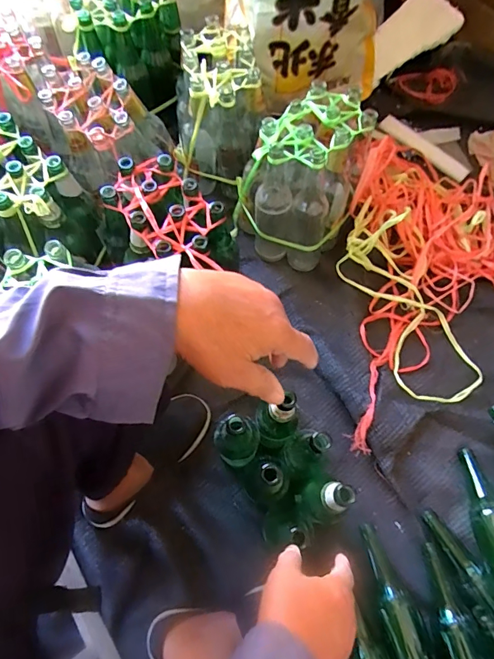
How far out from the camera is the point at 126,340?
0.269m

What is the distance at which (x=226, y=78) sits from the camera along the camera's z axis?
0.769 meters

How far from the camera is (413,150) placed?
1017 millimetres

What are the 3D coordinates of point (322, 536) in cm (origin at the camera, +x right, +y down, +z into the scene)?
(13.2, 35.9, 72.8)

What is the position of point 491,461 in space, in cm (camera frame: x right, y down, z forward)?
(43.0, 23.3, 73.7)

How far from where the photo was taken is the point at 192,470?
0.746 meters

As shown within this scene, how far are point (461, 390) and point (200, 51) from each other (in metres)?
0.809

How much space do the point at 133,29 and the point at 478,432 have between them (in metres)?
1.052

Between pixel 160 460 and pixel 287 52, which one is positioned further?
pixel 287 52

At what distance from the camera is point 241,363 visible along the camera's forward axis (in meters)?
0.301

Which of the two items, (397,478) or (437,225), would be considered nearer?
(397,478)

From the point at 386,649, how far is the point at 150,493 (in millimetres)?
434

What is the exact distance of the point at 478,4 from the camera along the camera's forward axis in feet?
3.633

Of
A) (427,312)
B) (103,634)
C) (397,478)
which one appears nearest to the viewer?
(103,634)

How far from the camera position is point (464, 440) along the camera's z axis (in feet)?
2.497

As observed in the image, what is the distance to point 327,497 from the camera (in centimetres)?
54.2

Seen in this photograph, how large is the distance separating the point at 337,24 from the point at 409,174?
1.098 ft

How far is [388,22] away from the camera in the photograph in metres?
1.124

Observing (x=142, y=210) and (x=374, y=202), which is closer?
(x=142, y=210)

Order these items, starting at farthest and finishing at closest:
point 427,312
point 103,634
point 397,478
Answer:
point 427,312
point 397,478
point 103,634

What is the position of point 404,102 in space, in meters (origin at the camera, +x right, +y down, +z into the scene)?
(0.416, -0.599, 1.106)

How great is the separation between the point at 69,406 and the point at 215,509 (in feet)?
1.638

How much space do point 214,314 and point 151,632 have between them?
60.4 cm
